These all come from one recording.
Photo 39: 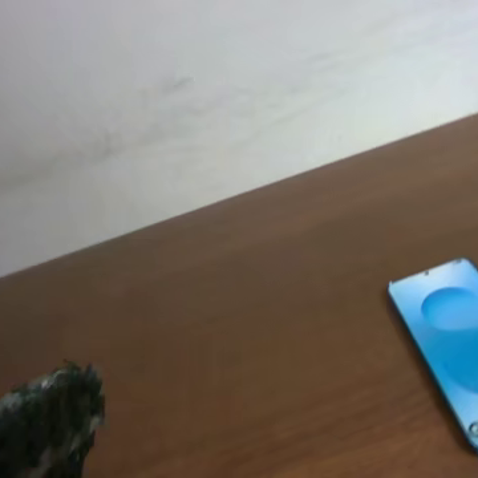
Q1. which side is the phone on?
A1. right

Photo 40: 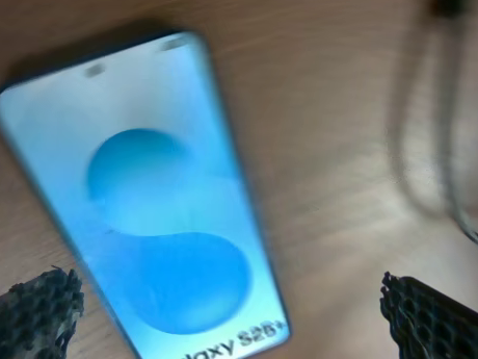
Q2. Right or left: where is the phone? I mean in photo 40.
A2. left

